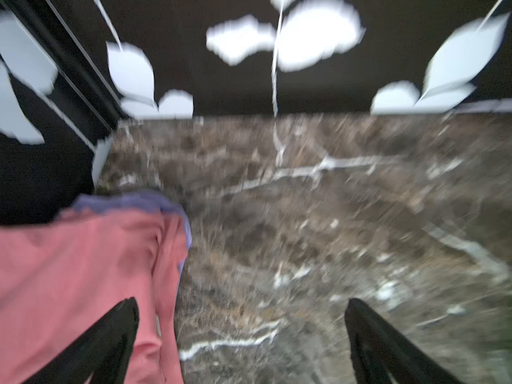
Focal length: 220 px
How far from the camera would you say the cloth at (44, 277) is?
1. 0.201 metres
2. 0.292 metres
3. 0.095 metres
4. 0.138 metres
1
The gripper needs to line up with the cloth at (44, 277); what side-to-side move does that take?
1. left: 0.179 metres
2. right: 0.179 metres
1
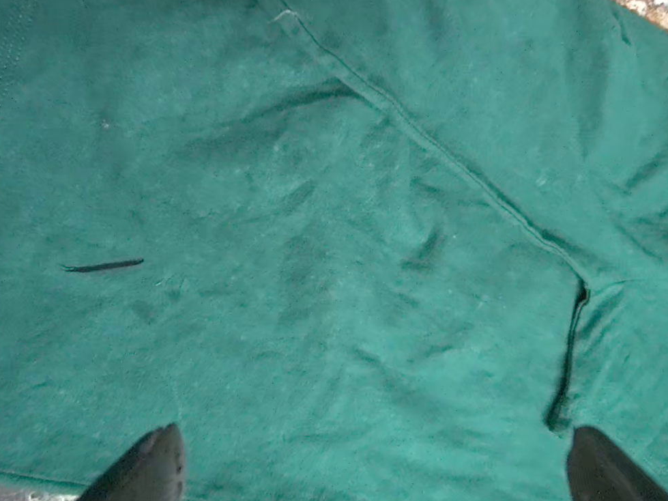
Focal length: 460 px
How far from the camera would you say the cloth at (468, 221) is?
1. 0.410 metres
2. 0.634 metres
3. 0.265 metres
3
The gripper needs to line up with the cloth at (468, 221); what side-to-side move does that take?
1. right: 0.060 metres
2. left: 0.060 metres
1
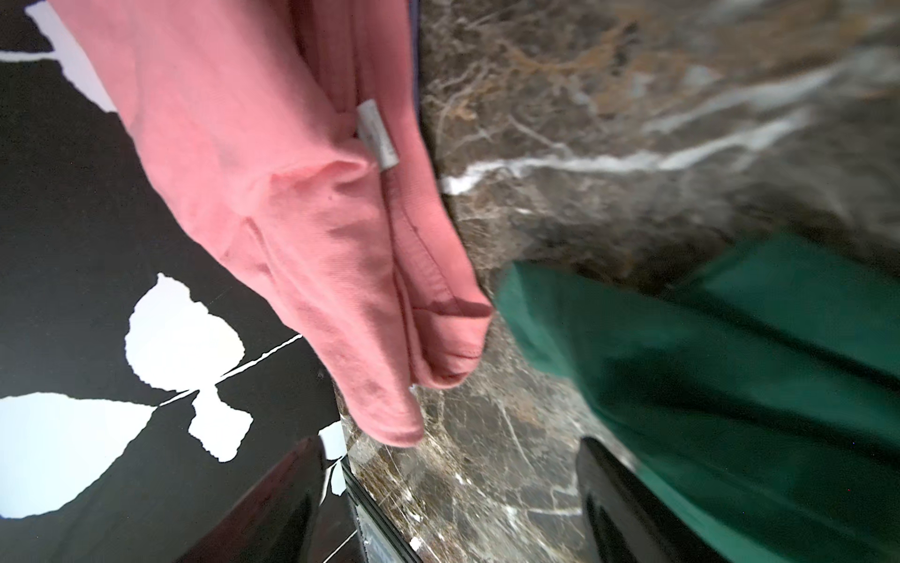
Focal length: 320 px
How far from the camera would you say the cloth at (236, 83) is?
1. 0.153 metres
2. 0.100 metres
3. 0.233 metres
2
The gripper needs to line up with the cloth at (236, 83); what side-to-side move does that take?
1. left: 0.065 metres
2. right: 0.065 metres
1
